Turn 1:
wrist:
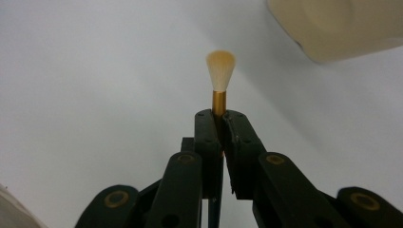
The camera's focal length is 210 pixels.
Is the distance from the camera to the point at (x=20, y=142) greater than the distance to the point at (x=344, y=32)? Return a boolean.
True

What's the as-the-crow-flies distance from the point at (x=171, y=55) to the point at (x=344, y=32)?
Roughly 12.3 cm

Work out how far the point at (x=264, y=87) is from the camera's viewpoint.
Roughly 17.7 cm

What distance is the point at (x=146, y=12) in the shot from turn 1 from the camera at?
Roughly 17.6 cm

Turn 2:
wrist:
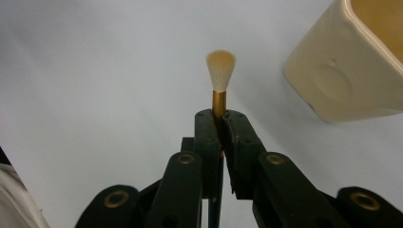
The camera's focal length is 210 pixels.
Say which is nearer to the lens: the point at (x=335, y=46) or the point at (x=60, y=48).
The point at (x=335, y=46)

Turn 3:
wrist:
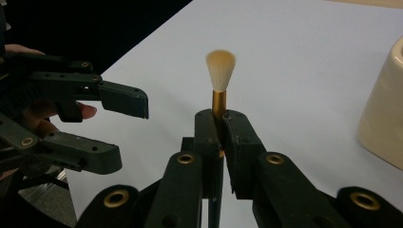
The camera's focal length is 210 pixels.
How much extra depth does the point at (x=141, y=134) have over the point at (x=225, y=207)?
Roughly 10.7 cm

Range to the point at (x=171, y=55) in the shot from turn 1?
Roughly 17.8 cm

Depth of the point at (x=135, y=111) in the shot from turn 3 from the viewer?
Roughly 16.2 cm

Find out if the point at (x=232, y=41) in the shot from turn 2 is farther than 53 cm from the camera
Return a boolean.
False

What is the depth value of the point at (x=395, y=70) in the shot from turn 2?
Roughly 10.4 cm

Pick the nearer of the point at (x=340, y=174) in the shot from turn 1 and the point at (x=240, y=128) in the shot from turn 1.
The point at (x=240, y=128) in the shot from turn 1

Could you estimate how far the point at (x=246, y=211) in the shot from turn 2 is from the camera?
Roughly 19.7 cm

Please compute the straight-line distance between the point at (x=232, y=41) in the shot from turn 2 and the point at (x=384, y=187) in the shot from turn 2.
Roughly 20.5 cm

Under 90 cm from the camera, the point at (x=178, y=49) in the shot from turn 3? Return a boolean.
True

